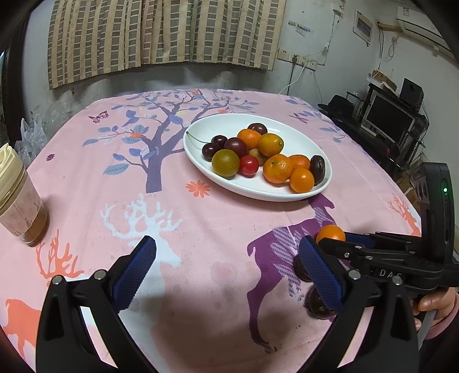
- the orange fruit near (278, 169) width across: 1.7 inches
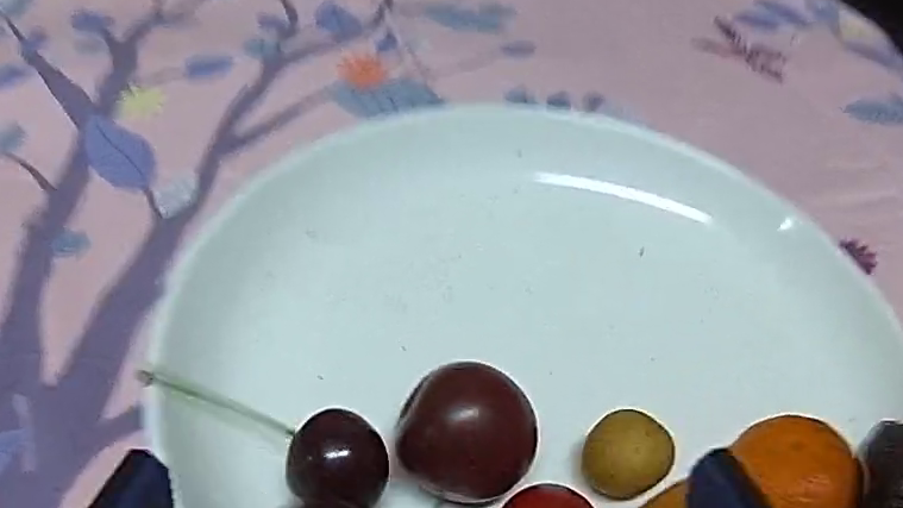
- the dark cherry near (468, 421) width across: 1.4 inches
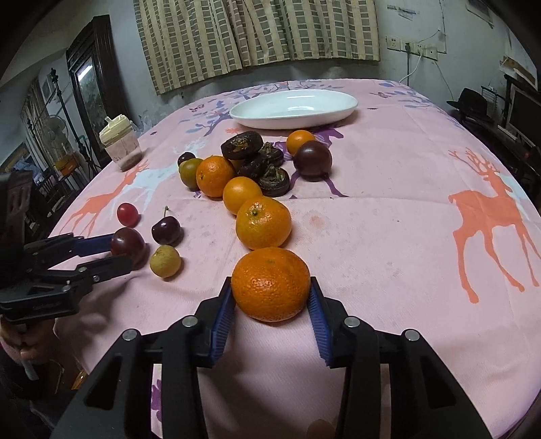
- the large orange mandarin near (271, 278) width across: 1.6 inches
